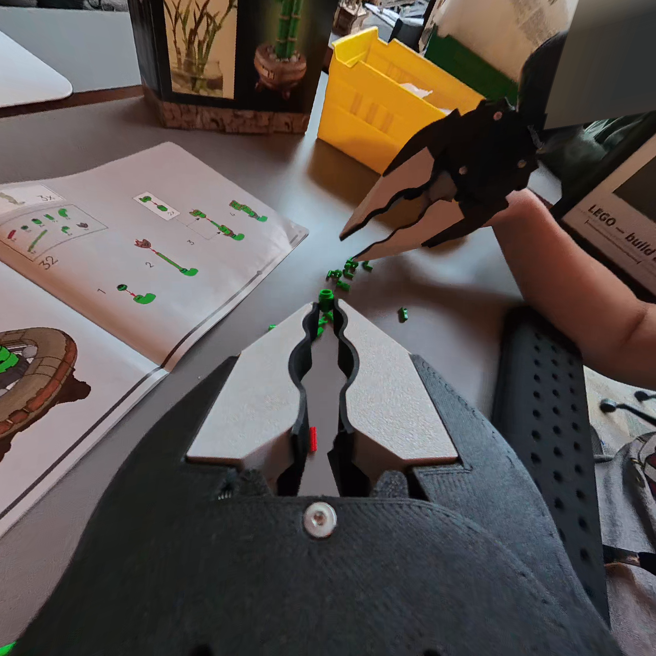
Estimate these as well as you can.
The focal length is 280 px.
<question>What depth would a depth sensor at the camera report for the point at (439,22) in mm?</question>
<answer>543 mm</answer>
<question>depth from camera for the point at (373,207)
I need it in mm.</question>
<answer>247 mm</answer>
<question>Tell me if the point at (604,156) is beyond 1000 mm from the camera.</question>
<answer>No</answer>
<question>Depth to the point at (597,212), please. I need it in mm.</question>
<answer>453 mm</answer>
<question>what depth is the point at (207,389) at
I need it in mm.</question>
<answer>83 mm</answer>
